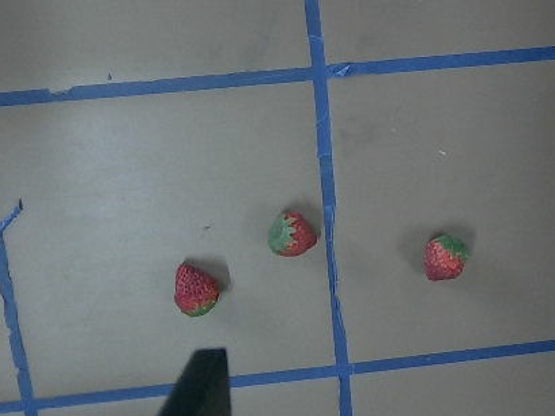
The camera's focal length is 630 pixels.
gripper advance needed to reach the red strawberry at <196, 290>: 28.2 centimetres
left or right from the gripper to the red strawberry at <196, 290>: left
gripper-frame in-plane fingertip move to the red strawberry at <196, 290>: left 13.9 centimetres; down 8.5 centimetres
